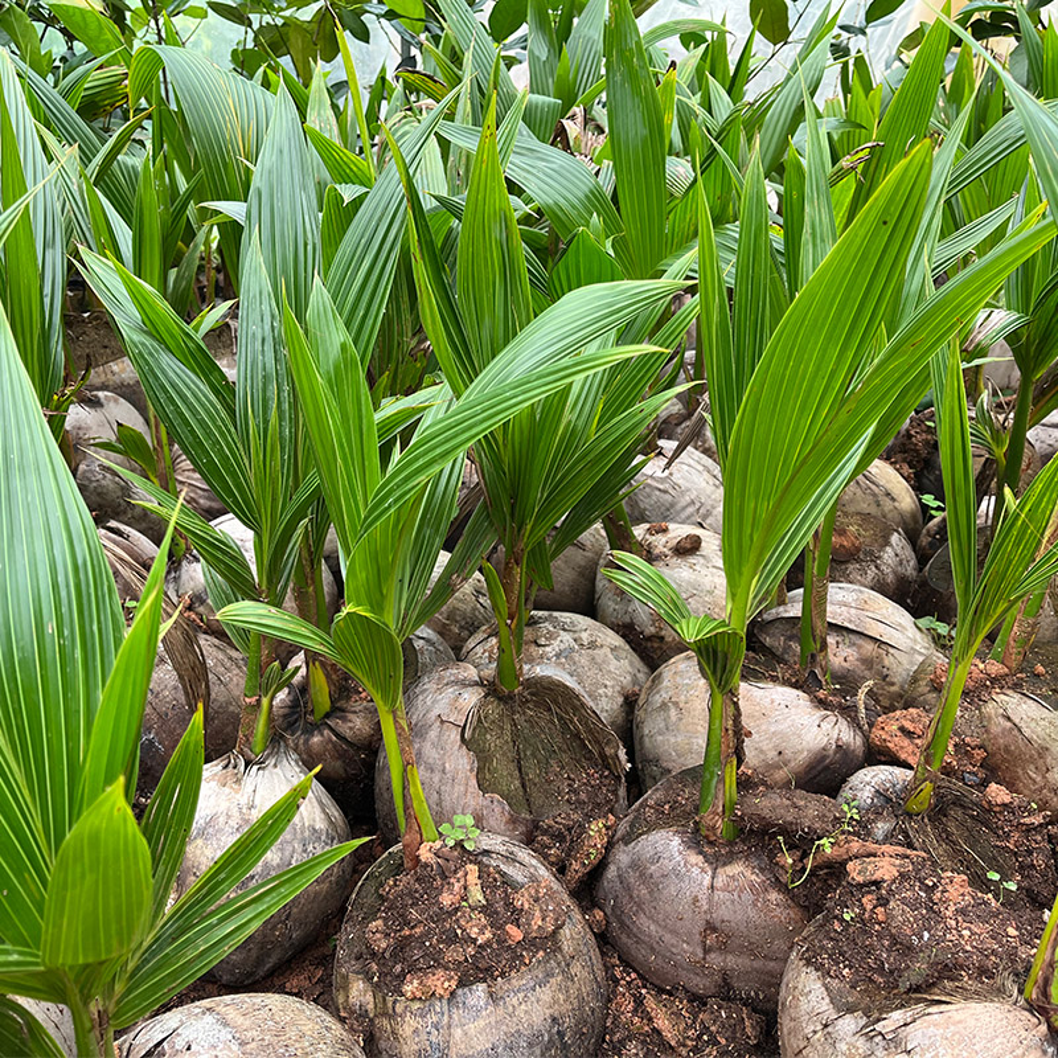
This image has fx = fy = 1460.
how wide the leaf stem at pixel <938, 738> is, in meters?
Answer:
0.02
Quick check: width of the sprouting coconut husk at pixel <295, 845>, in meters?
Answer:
0.20
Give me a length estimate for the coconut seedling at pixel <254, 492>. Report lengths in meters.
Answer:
0.81
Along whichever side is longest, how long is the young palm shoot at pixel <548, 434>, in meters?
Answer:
0.54
